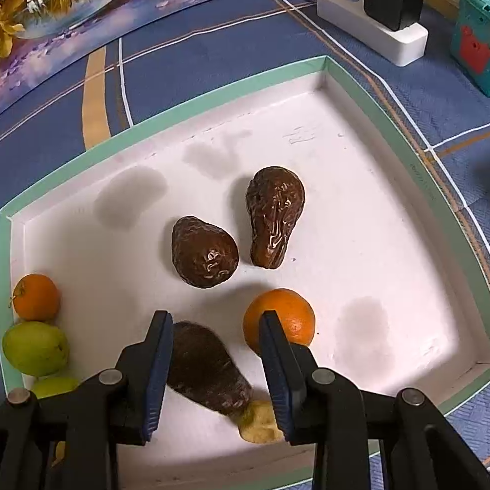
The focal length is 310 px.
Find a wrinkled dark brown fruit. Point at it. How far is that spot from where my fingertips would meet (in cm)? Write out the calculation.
Where the fingertips would meet: at (214, 324), depth ≈ 12.9 cm
Wrinkled dark brown fruit: at (276, 194), depth ≈ 15.2 cm
Forward = object depth - fingertip depth = 15.2 - 12.9 = 2.3 cm
Right of the fingertips ≈ 3.2 cm
Down from the fingertips ≈ -6.0 cm
Straight-line distance = √(forward² + right² + down²) = √(2.3² + 3.2² + (-6.0)²) = 7.2 cm
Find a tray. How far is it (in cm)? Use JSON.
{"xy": [381, 259], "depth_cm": 15.6}
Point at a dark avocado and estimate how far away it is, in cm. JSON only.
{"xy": [204, 374], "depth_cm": 13.4}
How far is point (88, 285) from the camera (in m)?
0.198
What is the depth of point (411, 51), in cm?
18.8
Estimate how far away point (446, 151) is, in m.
0.164
